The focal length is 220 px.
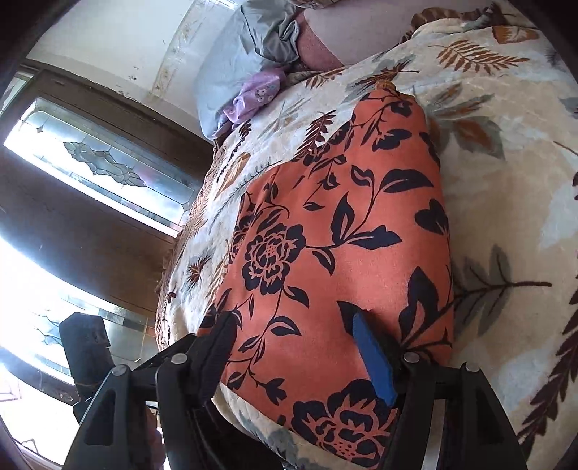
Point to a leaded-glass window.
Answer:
[105,162]

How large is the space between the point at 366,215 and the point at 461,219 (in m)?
0.080

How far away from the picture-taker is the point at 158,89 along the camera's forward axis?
31.90 inches

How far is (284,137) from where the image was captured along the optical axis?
39.3 cm

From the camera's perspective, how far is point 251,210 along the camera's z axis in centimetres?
26.4

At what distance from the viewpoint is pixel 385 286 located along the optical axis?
10.6cm

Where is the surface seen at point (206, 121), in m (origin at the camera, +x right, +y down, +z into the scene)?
(-0.353, -0.549, 0.744)

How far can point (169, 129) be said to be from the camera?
0.955 meters

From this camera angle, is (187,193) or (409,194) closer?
(409,194)

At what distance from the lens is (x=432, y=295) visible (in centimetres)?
8.8

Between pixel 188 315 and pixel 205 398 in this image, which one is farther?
pixel 188 315

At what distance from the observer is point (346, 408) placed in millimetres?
97

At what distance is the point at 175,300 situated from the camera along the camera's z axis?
456mm

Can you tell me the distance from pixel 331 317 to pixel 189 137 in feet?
4.288

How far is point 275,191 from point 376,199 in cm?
13.7

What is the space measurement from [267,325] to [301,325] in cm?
3.4

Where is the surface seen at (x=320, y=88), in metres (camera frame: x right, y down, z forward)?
(0.064, -0.385, 0.404)

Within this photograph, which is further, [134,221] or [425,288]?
[134,221]
